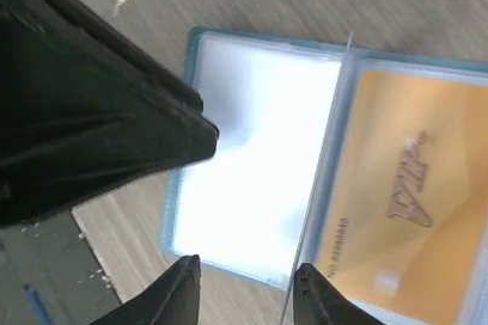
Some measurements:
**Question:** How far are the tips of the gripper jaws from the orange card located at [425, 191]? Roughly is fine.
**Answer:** Approx. 7 centimeters.

